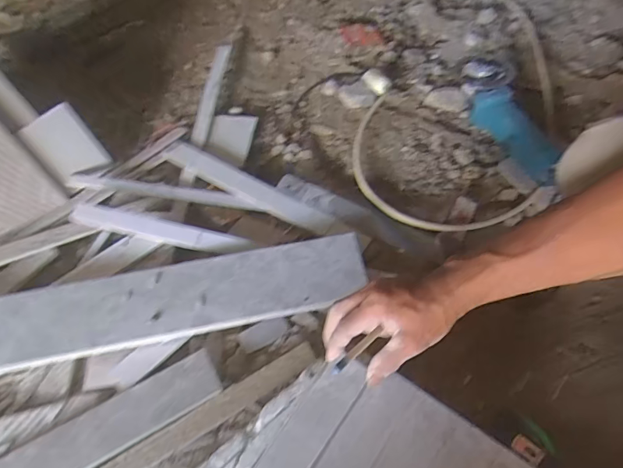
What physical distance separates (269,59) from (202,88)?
0.174 metres

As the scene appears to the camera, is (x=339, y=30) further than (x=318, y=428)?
Yes

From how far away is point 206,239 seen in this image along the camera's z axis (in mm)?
631

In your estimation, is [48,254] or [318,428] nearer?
[318,428]

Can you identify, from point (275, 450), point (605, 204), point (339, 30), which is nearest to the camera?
point (605, 204)

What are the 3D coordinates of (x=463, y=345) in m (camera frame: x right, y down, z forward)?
(0.208, 0.153, 0.566)

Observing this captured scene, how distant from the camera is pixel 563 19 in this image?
1.021m

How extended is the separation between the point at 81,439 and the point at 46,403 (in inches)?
2.65

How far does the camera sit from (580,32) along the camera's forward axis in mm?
986

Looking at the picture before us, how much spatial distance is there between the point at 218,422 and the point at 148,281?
21.0 centimetres

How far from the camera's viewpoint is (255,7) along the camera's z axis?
109.3 centimetres

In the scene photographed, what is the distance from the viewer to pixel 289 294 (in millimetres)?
569

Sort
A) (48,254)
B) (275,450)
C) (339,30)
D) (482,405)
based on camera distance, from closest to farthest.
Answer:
1. (275,450)
2. (482,405)
3. (48,254)
4. (339,30)

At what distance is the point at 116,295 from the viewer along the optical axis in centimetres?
57.9

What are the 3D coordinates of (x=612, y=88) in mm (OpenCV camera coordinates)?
(607, -293, 838)

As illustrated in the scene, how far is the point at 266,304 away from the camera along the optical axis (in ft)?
1.838

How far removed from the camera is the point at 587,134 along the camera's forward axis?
44.2cm

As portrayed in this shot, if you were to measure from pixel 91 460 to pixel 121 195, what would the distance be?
1.272 ft

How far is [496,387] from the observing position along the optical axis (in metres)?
0.537

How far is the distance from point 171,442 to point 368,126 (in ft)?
1.996

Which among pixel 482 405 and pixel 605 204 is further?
pixel 482 405

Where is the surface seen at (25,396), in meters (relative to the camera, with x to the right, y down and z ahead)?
(-0.349, 0.199, 0.530)

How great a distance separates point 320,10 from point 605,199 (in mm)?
956
